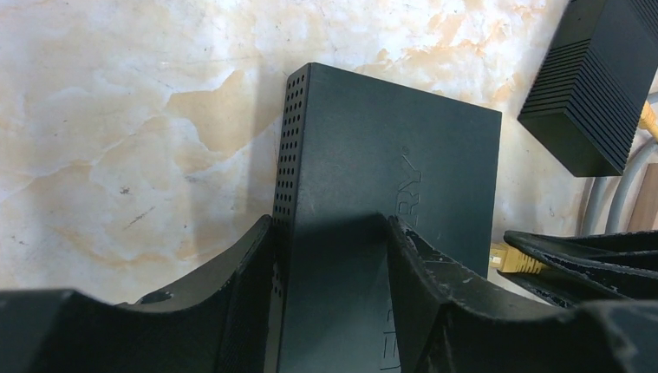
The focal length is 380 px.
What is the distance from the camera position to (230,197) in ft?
0.485

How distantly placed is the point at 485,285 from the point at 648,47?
24.3 cm

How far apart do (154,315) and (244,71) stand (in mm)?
123

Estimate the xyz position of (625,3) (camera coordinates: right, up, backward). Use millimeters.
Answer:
(175, 108, -214)

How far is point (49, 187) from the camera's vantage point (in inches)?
4.86

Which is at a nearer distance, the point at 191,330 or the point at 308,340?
the point at 191,330

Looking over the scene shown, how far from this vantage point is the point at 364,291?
0.147 meters

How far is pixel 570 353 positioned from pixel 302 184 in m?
0.100

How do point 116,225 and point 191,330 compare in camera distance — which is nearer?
point 191,330

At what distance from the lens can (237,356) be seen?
80 mm

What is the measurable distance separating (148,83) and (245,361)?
0.102 m

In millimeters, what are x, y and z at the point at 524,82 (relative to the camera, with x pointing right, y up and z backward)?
(115, 61, -217)

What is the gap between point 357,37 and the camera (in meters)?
0.169

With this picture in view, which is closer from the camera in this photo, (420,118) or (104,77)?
(104,77)

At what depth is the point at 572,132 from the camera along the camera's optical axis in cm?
20.1

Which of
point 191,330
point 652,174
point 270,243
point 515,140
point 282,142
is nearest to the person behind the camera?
point 191,330

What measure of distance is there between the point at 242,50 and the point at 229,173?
4.9 centimetres

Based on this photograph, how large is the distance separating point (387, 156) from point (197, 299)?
9.6 centimetres

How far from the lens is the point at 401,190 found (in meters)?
0.152

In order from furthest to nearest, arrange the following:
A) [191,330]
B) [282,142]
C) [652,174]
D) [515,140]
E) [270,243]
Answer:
1. [652,174]
2. [515,140]
3. [282,142]
4. [270,243]
5. [191,330]

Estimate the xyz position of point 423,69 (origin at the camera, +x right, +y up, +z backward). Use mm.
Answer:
(47, 58, -185)

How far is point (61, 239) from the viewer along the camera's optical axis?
125 mm

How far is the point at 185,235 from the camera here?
14.2 centimetres
